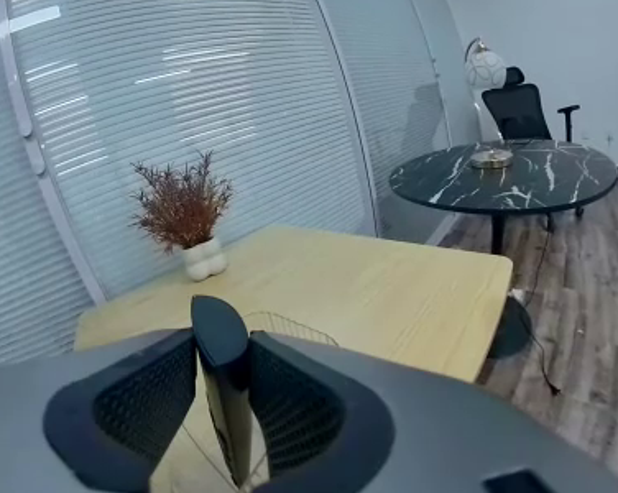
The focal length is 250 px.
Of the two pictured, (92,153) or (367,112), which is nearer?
(92,153)

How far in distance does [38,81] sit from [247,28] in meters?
0.648

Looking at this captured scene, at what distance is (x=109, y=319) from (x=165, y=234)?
0.229 meters

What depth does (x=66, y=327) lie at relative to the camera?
441 mm

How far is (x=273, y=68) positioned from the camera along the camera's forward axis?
2.283 ft

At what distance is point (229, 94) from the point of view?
615 millimetres

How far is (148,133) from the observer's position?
0.490 meters

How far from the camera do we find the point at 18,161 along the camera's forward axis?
0.286 m

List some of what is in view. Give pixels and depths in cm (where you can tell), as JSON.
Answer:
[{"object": "slim black remote control", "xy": [221, 359]}, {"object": "pale wooden table", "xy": [375, 286], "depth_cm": 40.1}, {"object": "clear mesh-like holder", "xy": [295, 319]}]

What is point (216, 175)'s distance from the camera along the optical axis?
2.105 feet

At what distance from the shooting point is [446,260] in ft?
1.368

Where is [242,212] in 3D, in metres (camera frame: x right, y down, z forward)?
(-0.198, -0.101, 0.725)

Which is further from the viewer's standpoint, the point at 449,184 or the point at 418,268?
the point at 449,184

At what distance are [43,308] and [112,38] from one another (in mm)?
754

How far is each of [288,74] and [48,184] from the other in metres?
0.809

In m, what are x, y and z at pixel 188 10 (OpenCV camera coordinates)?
(-0.297, -0.691, 0.467)

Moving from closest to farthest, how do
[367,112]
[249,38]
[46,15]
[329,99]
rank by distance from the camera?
[46,15] < [249,38] < [329,99] < [367,112]

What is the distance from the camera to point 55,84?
0.971 ft
